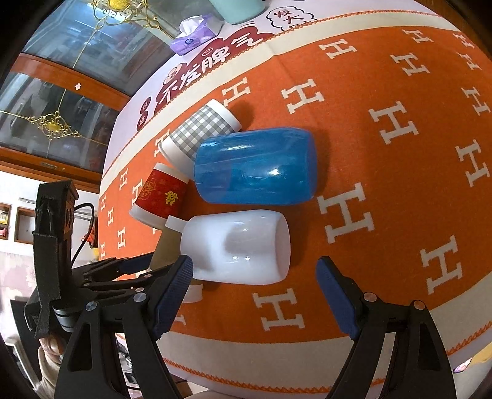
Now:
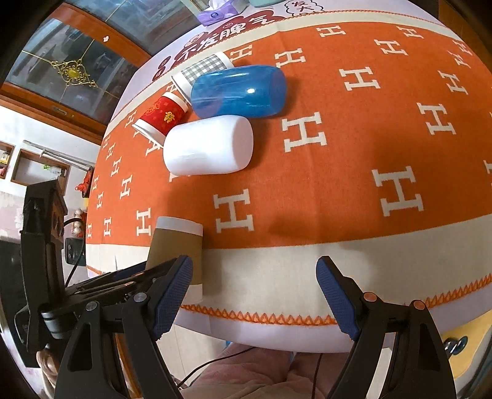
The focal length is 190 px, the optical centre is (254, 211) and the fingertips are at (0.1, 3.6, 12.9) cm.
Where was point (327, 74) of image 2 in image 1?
[356, 119]
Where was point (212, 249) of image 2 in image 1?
[261, 344]
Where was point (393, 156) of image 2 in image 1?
[439, 228]
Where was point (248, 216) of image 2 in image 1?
[297, 315]
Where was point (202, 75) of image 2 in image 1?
[200, 141]
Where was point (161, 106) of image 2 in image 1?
[158, 186]
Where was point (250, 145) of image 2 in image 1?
[288, 243]
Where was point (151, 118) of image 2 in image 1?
[149, 203]
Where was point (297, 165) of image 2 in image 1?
[345, 259]
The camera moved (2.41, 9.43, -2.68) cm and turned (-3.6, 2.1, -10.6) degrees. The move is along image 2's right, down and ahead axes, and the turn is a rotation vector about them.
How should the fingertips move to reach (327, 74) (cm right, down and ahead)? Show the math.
Match in image 1: (356, 119)
Lens distortion: too large to triangulate
Estimated depth ≈ 18.6 cm
Right of the camera ≈ 9.5 cm
Down from the camera ≈ -18.0 cm
Offset = (right, down, depth) - fingertips = (9.5, -18.0, 18.6) - (0.1, 3.6, 12.9) = (9.4, -21.6, 5.7) cm
Would the fingertips close on that exact spot? no
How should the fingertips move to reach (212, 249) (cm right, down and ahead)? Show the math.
Match in image 1: (261, 344)
Lens distortion: too large to triangulate
Estimated depth ≈ 21.1 cm
Right of the camera ≈ -4.8 cm
Down from the camera ≈ 4.5 cm
Offset = (right, down, depth) - fingertips = (-4.8, 4.5, 21.1) - (0.1, 3.6, 12.9) = (-4.9, 0.9, 8.2) cm
Would the fingertips close on that exact spot? no
